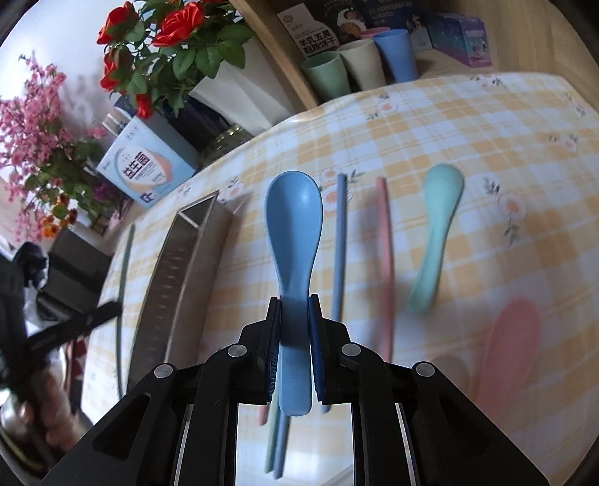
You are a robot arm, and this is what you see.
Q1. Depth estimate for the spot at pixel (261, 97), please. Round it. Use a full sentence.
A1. From where the picture was taken, the spot at pixel (261, 97) is about 0.34 metres away.

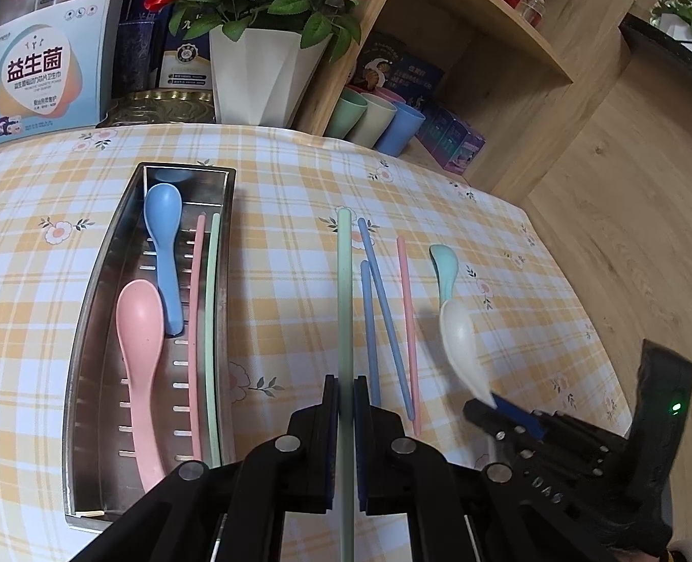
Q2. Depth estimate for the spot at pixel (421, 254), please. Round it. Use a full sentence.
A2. From where the picture was taken, the spot at pixel (421, 254) is about 0.36 metres away.

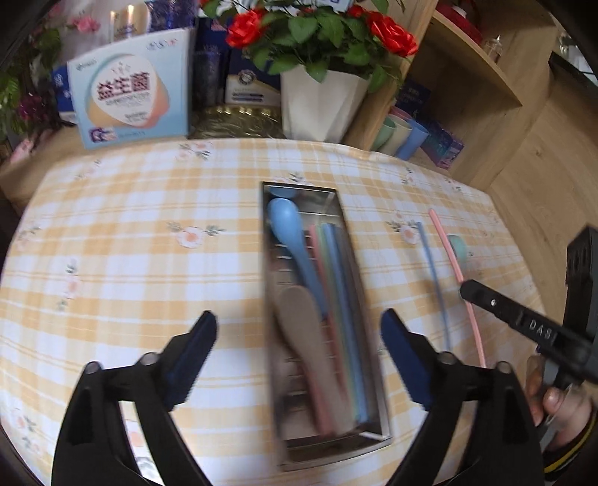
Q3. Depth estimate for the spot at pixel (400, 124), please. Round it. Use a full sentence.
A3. From where the picture was taken, the spot at pixel (400, 124) is about 0.45 metres away.

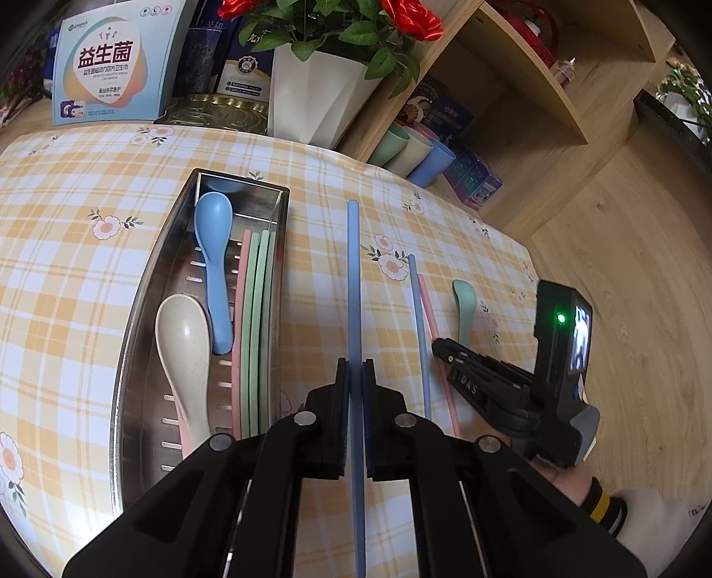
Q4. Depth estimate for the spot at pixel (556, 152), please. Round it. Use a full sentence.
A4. From where the picture was taken, the spot at pixel (556, 152) is about 0.44 metres away.

